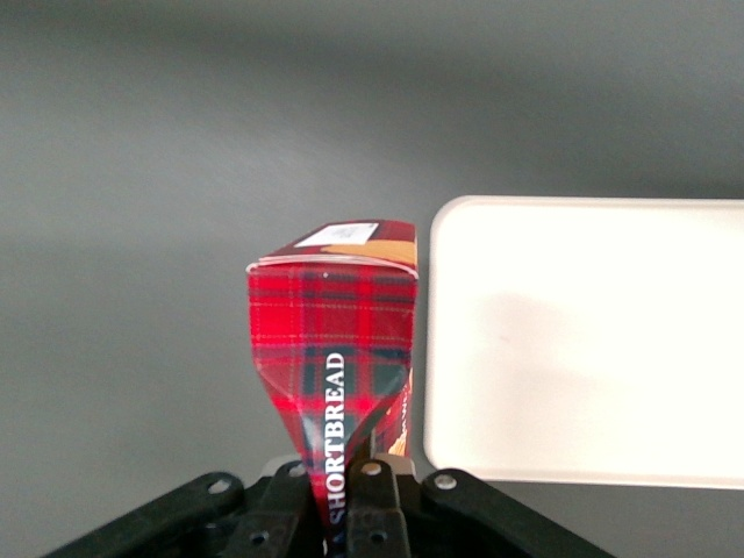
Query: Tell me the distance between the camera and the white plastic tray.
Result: about 0.412 m
